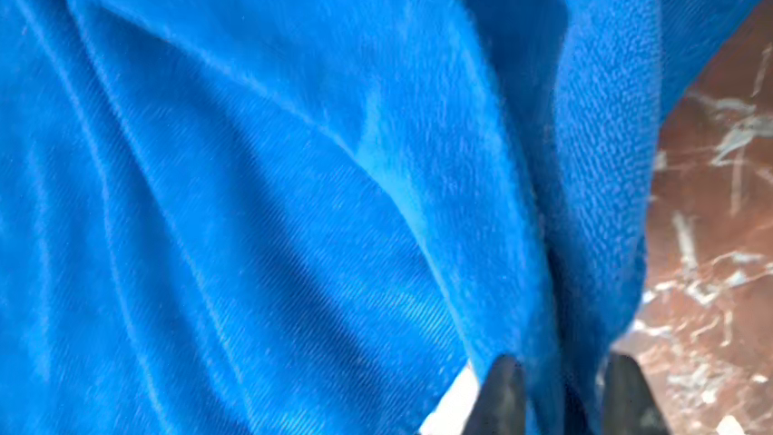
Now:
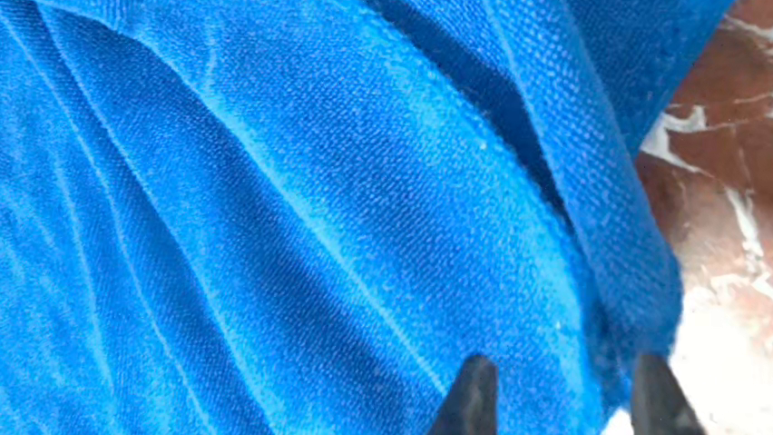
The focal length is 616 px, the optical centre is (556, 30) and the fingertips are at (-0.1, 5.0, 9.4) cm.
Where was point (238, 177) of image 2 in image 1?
[249, 175]
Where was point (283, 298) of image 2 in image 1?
[281, 289]
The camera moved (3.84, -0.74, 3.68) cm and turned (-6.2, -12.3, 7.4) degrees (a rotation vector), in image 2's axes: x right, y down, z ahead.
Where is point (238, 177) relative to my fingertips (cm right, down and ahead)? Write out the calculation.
In image 1: (249, 175)
Lens distortion: small
With the camera's turn undone = (249, 175) rotated by (6.2, 12.3, -7.4) degrees = (419, 125)
Parallax in x = 419 - 238 = 181 px
Pixels from centre = 419 - 556 = -137 px
Depth = (focal length * move right - pixels from centre * move ahead) / parallax = (616 * 3.84 - (-137) * 3.68) / 181 = (2365.44 - (-504.16)) / 181 = 2869.6 / 181 = 15.9 cm
Right of the camera ≈ -8.2 cm
Down from the camera ≈ 3.5 cm
Offset = (right, down, depth) - fingertips = (-8.2, 3.5, 15.9) - (-0.1, 5.0, 9.4) = (-8.1, -1.5, 6.5) cm
Is that point where the fingertips would close? no
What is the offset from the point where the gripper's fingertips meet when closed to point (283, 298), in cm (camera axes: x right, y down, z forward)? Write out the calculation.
In image 1: (281, 289)
Lens distortion: small
With the camera's turn undone = (281, 289) rotated by (6.2, 12.3, -7.4) degrees = (462, 222)
Parallax in x = 462 - 283 = 179 px
Pixels from centre = 462 - 556 = -94 px
Depth = (focal length * move right - pixels from centre * move ahead) / parallax = (616 * 3.84 - (-94) * 3.68) / 179 = (2365.44 - (-345.92)) / 179 = 2711.36 / 179 = 15.1 cm
Right of the camera ≈ -6.7 cm
Down from the camera ≈ 6.2 cm
Offset = (right, down, depth) - fingertips = (-6.7, 6.2, 15.1) - (-0.1, 5.0, 9.4) = (-6.6, 1.2, 5.7) cm
Is that point where the fingertips would close? no
